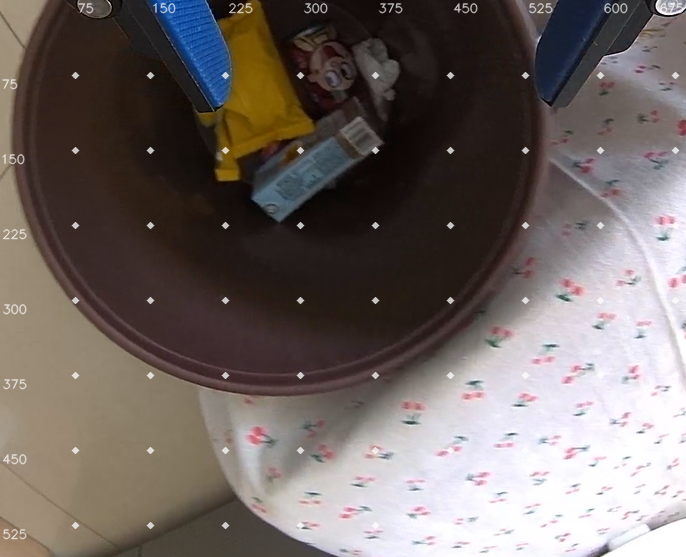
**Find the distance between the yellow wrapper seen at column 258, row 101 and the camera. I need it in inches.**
14.6 inches

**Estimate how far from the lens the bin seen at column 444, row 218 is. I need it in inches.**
11.0 inches

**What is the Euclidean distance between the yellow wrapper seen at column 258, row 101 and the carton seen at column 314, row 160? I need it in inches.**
2.7 inches

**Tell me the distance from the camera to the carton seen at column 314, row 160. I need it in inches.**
15.2 inches

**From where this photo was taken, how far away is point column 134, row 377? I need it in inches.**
21.6 inches

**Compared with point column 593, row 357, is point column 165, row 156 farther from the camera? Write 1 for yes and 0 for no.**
1

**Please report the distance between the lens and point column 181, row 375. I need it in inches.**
9.8 inches

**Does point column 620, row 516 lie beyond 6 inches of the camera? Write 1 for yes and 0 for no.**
1

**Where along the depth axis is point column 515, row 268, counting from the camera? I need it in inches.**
9.0 inches

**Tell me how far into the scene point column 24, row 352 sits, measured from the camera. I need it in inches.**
20.8 inches

